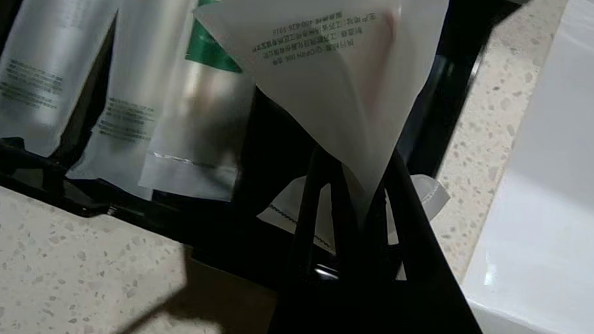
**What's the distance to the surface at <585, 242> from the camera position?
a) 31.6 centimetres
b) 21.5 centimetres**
a)

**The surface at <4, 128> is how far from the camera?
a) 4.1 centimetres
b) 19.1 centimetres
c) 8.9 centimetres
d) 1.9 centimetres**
b)

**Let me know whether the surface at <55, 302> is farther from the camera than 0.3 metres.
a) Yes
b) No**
b)

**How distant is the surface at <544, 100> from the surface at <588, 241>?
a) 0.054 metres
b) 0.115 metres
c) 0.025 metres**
b)

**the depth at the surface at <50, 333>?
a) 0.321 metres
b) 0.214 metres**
b)

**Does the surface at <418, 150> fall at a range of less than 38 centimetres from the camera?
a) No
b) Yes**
b)

